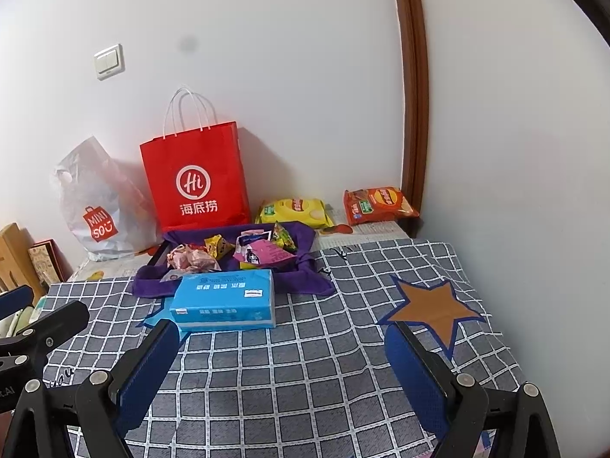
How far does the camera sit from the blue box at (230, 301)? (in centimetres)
around 37.3 centimetres
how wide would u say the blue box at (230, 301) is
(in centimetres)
around 9.2 centimetres
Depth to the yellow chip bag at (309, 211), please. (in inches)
around 26.0 inches
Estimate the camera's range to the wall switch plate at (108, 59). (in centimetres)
around 44.8 centimetres
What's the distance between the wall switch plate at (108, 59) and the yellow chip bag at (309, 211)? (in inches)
around 27.3 inches
